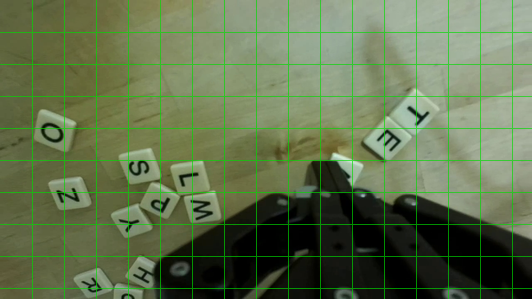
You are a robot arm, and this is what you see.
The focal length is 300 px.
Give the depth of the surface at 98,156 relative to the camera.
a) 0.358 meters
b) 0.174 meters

b

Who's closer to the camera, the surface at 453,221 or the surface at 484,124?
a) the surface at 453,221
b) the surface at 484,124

a

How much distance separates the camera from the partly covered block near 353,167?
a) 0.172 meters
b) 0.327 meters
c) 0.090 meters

a

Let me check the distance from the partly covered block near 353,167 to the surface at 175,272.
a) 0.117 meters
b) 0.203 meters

a

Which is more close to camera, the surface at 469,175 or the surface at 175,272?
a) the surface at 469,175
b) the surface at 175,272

b

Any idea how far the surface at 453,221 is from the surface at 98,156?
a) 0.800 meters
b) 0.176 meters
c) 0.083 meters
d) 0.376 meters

b

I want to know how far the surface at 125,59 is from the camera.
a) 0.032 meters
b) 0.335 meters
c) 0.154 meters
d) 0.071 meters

c

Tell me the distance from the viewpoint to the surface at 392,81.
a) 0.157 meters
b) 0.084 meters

a

